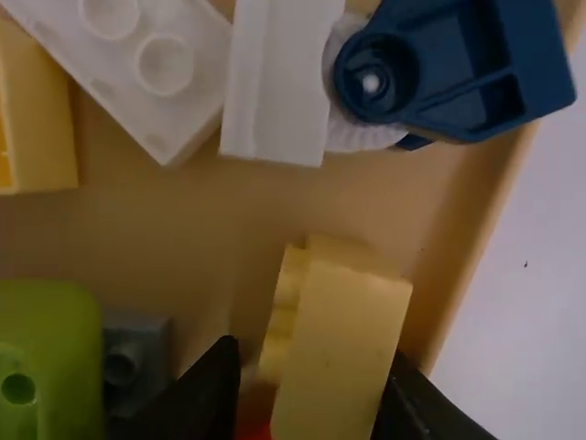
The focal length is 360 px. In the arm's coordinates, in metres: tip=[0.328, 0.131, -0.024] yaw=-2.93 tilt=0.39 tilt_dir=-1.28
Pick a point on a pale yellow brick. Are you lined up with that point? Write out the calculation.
Pale yellow brick: at (339, 348)
Going straight down, the gripper lands at: (302, 353)
Gap right in the picture ≈ 0.007 m
Gap up in the picture ≈ 0.013 m
Picture right, in the arm's axes = (cos(yaw), sin(yaw)) = (cos(-2.93), sin(-2.93)) = (-0.978, -0.210)
Picture up, in the arm's axes = (-sin(yaw), cos(yaw)) = (0.210, -0.978)
Move = gap right * picture right + gap up * picture up = 0.007 * (-0.978, -0.210) + 0.013 * (0.210, -0.978) = (-0.004, -0.014) m
New position = tip + move = (0.328, 0.131) + (-0.004, -0.014) = (0.324, 0.117) m
Length of the move = sqrt((-0.004)^2 + (-0.014)^2) = 0.015 m
Lined up (within 0.02 m)? 0.015 < 0.02, so yes
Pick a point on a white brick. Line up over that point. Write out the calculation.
White brick: at (166, 64)
Going straight down, the gripper lands at: (302, 353)
Gap right in the picture ≈ -0.029 m
Gap up in the picture ≈ 0.070 m
Picture right, in the arm's axes = (cos(yaw), sin(yaw)) = (cos(-2.93), sin(-2.93)) = (-0.978, -0.210)
Picture up, in the arm's axes = (-sin(yaw), cos(yaw)) = (0.210, -0.978)
Move = gap right * picture right + gap up * picture up = -0.029 * (-0.978, -0.210) + 0.070 * (0.210, -0.978) = (0.043, -0.062) m
New position = tip + move = (0.328, 0.131) + (0.043, -0.062) = (0.371, 0.069) m
Length of the move = sqrt(0.043^2 + (-0.062)^2) = 0.075 m
Lined up already (within 0.02 m)? 0.075 >= 0.02, so no
